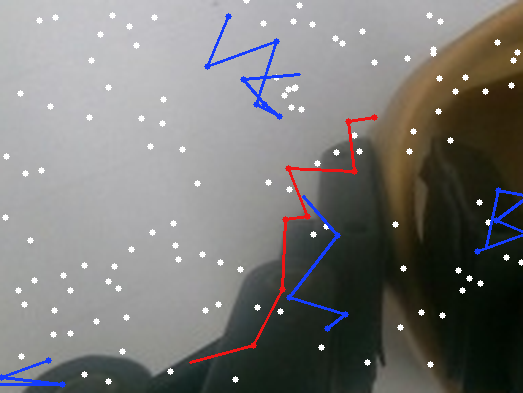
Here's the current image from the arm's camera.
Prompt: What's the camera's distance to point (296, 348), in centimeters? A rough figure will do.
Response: 6 cm

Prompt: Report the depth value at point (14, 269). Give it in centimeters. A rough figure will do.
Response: 15 cm

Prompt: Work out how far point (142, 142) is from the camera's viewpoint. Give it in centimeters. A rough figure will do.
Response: 15 cm

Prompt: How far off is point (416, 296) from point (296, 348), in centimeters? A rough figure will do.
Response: 3 cm

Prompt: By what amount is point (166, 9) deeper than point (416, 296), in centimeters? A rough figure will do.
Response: 7 cm

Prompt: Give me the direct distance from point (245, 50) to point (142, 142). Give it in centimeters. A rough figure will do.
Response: 4 cm

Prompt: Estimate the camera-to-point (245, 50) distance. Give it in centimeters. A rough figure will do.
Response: 16 cm

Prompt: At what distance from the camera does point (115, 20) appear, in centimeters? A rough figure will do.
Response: 16 cm

